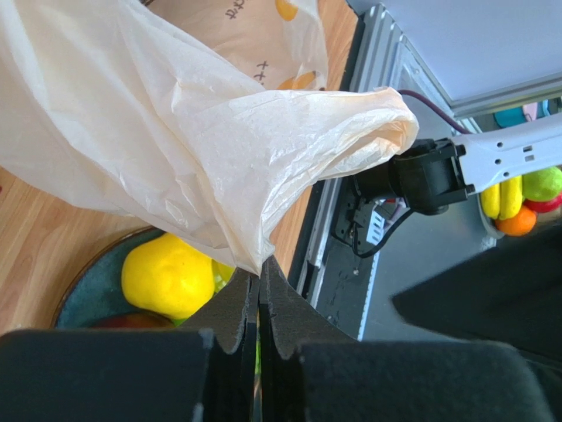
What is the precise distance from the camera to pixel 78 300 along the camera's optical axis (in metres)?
0.28

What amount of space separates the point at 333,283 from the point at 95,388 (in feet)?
1.62

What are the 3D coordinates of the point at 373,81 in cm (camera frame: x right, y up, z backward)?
(14.6, 20.6, -61.4)

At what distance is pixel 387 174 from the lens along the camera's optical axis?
498mm

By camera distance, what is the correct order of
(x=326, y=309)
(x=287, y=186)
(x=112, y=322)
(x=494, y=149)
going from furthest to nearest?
(x=326, y=309) → (x=494, y=149) → (x=112, y=322) → (x=287, y=186)

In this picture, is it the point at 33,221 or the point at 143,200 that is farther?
the point at 33,221

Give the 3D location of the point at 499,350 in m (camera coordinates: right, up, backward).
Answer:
(0.019, -0.012, -0.034)

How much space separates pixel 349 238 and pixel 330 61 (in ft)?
0.83

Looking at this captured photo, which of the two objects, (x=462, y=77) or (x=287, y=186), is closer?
(x=287, y=186)

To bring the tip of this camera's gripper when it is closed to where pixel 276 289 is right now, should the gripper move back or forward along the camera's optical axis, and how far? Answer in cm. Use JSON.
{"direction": "back", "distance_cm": 4.4}

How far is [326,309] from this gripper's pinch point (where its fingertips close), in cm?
37.2

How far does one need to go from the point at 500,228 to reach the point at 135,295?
32.87 inches

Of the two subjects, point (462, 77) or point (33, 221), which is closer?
point (33, 221)

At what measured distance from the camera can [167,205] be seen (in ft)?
0.41

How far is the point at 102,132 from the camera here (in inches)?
5.08

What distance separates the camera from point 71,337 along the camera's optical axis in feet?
0.11

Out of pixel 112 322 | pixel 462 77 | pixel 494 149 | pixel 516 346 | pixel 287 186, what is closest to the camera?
pixel 287 186

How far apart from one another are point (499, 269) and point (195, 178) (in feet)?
0.43

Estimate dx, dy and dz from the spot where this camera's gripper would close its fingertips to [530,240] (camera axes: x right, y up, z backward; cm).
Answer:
(11.0, 0.8, -1.0)

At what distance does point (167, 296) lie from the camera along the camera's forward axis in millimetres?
274

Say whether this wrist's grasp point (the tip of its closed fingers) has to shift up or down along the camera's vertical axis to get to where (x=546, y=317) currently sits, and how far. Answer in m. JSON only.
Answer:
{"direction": "down", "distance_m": 0.022}

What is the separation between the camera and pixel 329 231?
515 mm

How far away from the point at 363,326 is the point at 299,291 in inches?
5.07

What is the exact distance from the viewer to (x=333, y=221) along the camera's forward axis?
52.0 cm

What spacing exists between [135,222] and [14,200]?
0.10m

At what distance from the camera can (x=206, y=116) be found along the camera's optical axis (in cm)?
11.7

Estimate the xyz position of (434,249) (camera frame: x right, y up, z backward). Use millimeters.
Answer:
(279, -72, -710)
